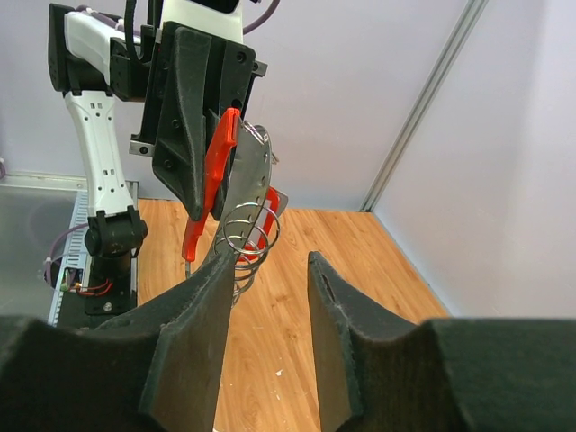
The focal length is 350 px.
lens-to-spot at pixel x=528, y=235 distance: 724 mm
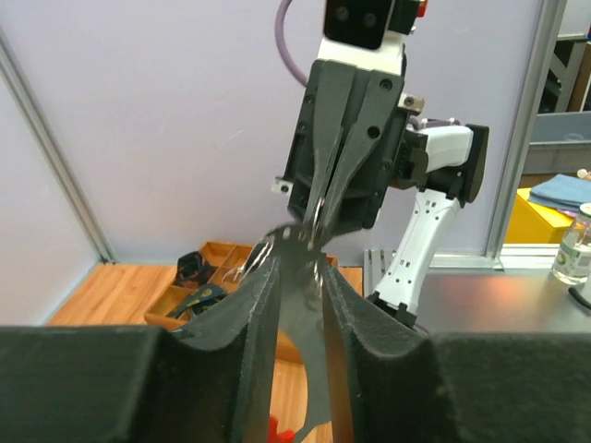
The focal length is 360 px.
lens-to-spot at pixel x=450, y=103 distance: 685 mm
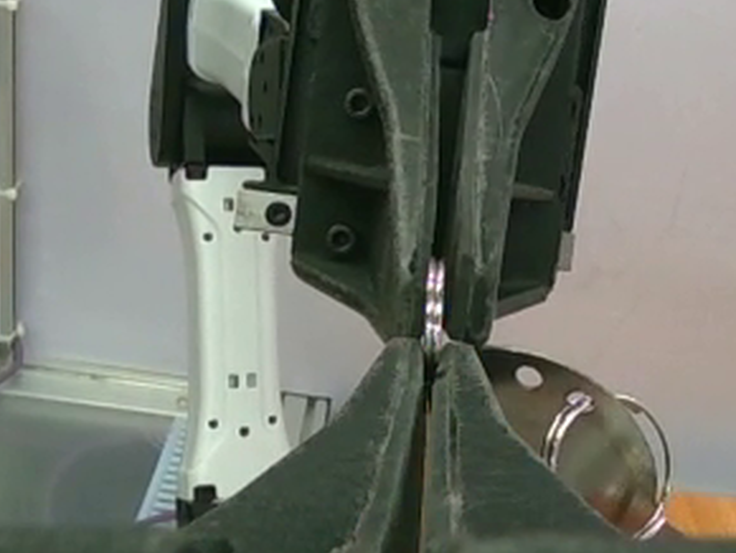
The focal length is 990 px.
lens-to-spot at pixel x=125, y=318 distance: 906 mm
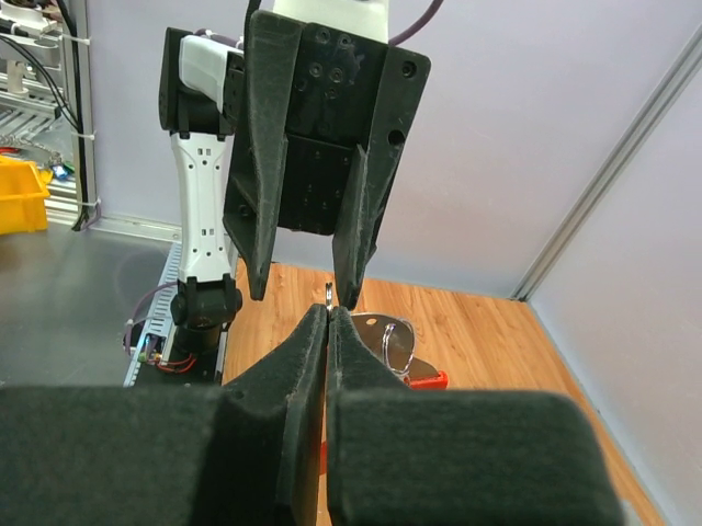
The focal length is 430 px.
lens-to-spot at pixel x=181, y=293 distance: 575 mm
